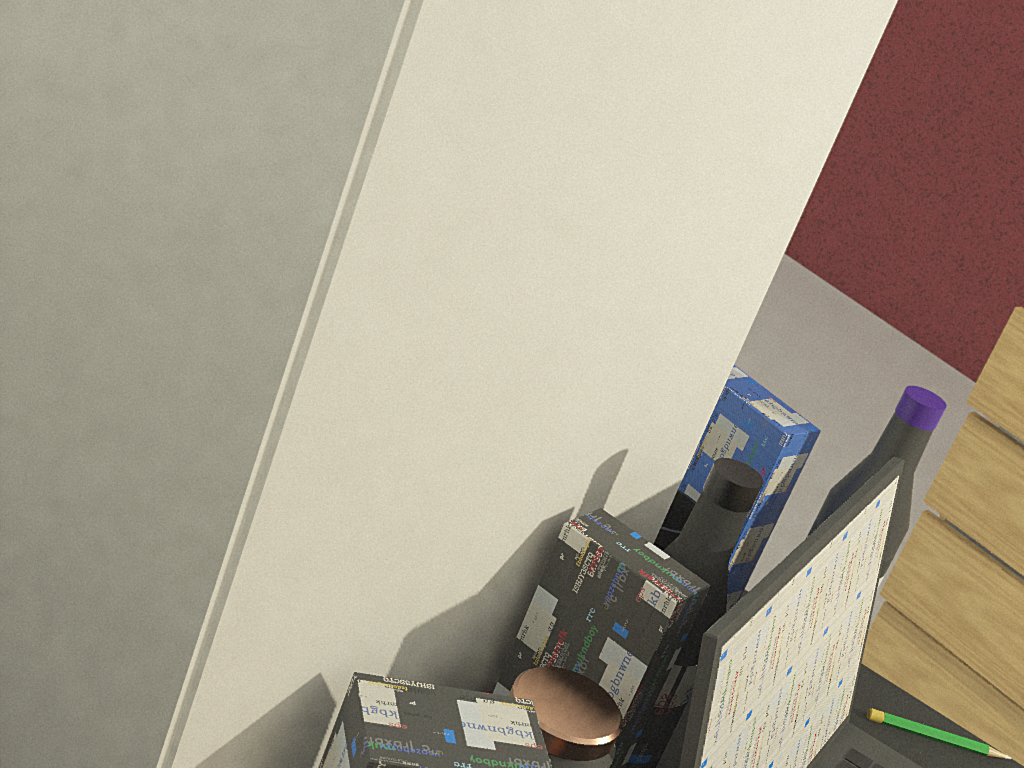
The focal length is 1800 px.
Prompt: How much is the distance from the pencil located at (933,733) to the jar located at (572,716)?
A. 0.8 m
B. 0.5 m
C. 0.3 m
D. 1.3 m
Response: B

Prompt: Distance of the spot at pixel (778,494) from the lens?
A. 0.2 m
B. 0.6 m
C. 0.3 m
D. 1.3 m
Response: D

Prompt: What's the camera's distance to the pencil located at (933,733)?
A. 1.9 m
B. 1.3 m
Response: B

